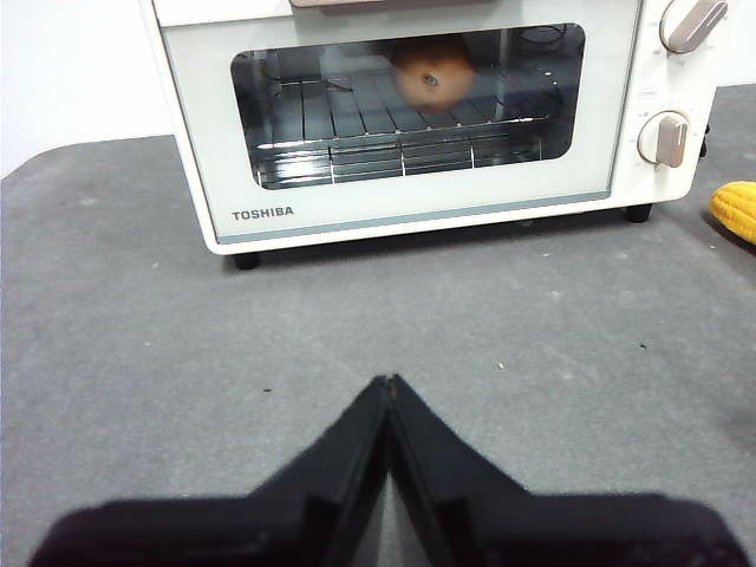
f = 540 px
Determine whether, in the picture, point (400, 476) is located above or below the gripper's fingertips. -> below
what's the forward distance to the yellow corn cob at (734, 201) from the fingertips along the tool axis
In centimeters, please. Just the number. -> 29
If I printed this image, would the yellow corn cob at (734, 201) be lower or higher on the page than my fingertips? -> higher
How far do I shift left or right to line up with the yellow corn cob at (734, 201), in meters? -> right 0.26
